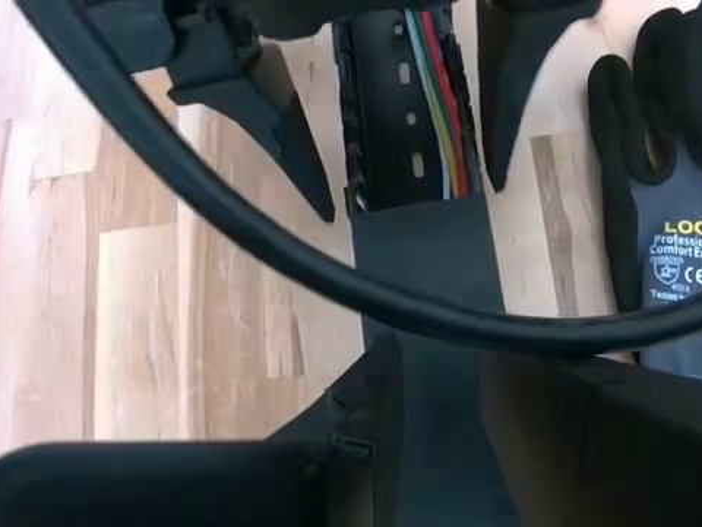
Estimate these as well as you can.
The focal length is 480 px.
Operator: distance camera the dark work glove at pixel x=699, y=220
Answer in cm. Reply in plain English.
Robot: The camera's distance to the dark work glove at pixel x=699, y=220 comes out to 18.4 centimeters.
Operator: Compared to the spot at x=315, y=354, how much farther from the lens is the spot at x=50, y=179? Answer in cm. Reply in plain English.
Robot: The offset in depth of the spot at x=50, y=179 relative to the spot at x=315, y=354 is 5.1 centimeters.
Operator: what is distance of the spot at x=673, y=371 to the camera
Answer in cm. Reply in plain English.
Robot: Along the camera's viewing axis, the spot at x=673, y=371 is 17.3 centimeters out.
Operator: Which is the more distant of the spot at x=635, y=101 and the spot at x=13, y=136? Reply in plain English.
Robot: Between the spot at x=635, y=101 and the spot at x=13, y=136, the more distant from the lens is the spot at x=13, y=136.
Operator: How far is the spot at x=173, y=303 from me, looking through this camera? Answer in cm. Reply in plain English.
Robot: The camera sees the spot at x=173, y=303 at a depth of 24.0 centimeters.
